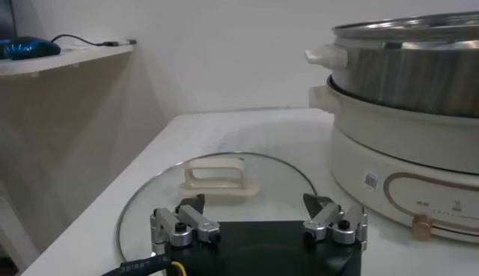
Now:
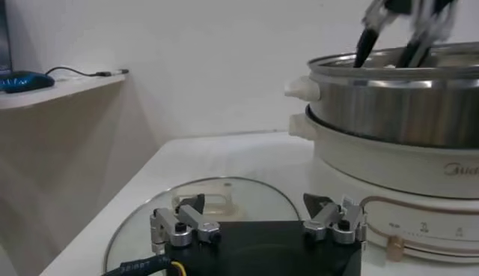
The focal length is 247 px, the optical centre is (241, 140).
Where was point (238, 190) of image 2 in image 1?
[250, 165]
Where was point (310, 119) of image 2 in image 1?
[333, 90]
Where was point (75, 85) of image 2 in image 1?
[81, 54]
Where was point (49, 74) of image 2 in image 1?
[55, 42]
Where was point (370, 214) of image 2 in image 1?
[395, 191]
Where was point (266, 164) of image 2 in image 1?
[279, 140]
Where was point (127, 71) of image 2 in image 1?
[135, 42]
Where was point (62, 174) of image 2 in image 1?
[72, 147]
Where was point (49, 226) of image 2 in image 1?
[61, 198]
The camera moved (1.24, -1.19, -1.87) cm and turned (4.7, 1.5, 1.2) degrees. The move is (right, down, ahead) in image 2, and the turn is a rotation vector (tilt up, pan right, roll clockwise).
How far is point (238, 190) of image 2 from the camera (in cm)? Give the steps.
In image 1: (250, 165)
Lens distortion: small
Corrected for the turn = (250, 165) rotated by (-4.7, -1.5, -1.2) degrees = (244, 186)
Disparity in x = 244 − 238 = 6 px, too small to triangulate
Depth ≈ 45.8 cm
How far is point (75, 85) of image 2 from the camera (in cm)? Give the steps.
In image 1: (81, 54)
Lens distortion: small
Corrected for the turn = (81, 54) rotated by (-4.7, -1.5, -1.2) degrees = (74, 78)
Disparity in y = 78 − 85 = -7 px, too small to triangulate
Depth ≈ 53.2 cm
